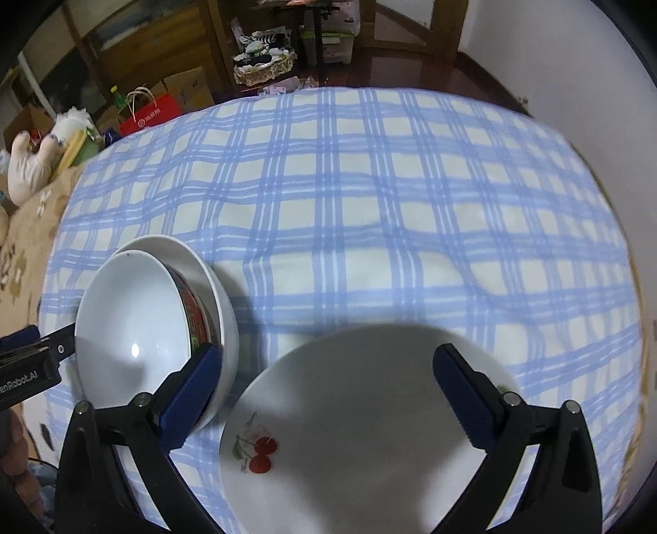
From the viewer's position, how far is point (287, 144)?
229mm

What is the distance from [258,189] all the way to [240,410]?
0.566 ft

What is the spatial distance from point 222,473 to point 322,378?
0.09 meters

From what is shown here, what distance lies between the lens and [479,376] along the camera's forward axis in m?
0.07

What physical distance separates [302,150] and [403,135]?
0.10 metres

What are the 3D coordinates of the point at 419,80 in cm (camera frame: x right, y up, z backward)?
(51.7, 108.0, -105.6)

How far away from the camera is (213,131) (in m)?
0.24

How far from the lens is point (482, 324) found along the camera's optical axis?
0.14 meters

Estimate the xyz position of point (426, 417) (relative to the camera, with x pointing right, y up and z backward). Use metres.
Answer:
(0.061, -0.089, -0.129)

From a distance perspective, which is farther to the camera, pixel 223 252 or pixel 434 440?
pixel 223 252

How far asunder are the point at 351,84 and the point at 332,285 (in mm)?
1253

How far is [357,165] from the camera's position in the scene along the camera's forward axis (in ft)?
0.70

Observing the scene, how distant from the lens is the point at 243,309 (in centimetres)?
16.5

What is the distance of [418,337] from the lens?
0.406 feet

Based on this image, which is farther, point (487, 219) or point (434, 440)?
point (487, 219)

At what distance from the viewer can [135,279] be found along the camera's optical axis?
0.415 feet

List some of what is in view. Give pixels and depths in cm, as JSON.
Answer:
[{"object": "cherry-printed plate", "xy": [370, 431], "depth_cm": 13.3}]

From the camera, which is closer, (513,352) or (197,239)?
(513,352)
